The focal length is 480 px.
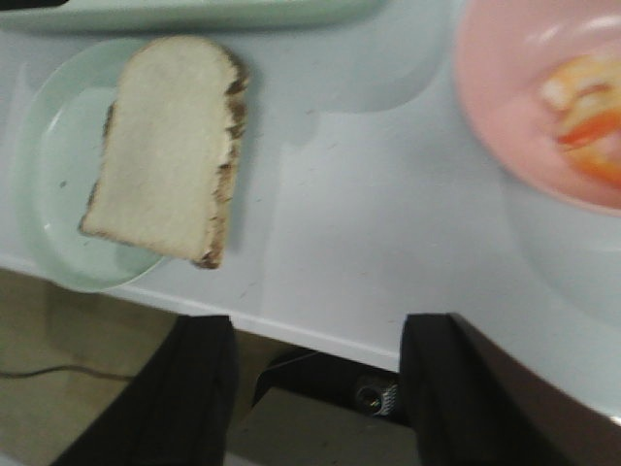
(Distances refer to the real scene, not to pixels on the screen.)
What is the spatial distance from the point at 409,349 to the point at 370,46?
0.768 feet

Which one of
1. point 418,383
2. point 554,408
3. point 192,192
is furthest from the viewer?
point 192,192

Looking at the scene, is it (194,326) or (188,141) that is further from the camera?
(188,141)

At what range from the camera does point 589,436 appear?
6.8cm

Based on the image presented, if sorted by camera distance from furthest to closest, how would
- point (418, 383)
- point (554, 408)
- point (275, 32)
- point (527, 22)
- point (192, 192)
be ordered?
point (275, 32) → point (192, 192) → point (527, 22) → point (418, 383) → point (554, 408)

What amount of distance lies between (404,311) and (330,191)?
8.2cm

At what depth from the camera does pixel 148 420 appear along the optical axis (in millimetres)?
78

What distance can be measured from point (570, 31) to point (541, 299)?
0.13 m

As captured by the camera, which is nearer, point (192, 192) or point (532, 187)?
point (532, 187)

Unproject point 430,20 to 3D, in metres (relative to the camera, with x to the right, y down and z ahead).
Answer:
(0.072, -0.118, 0.282)

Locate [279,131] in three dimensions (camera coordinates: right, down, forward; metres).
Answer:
(-0.018, -0.059, 0.311)

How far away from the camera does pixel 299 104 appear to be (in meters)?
0.31

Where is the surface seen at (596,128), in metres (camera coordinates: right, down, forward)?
(0.132, -0.042, 0.220)

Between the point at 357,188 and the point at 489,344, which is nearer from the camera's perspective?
the point at 489,344

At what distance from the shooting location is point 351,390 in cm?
93.1

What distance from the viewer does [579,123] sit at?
0.733ft

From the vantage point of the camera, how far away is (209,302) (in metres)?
0.31

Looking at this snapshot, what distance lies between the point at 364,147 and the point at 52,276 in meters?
0.24

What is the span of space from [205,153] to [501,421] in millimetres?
240

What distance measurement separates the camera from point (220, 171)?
0.28 m

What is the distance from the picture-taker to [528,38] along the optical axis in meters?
0.23

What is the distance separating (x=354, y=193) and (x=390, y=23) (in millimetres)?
106

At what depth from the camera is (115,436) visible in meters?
0.07
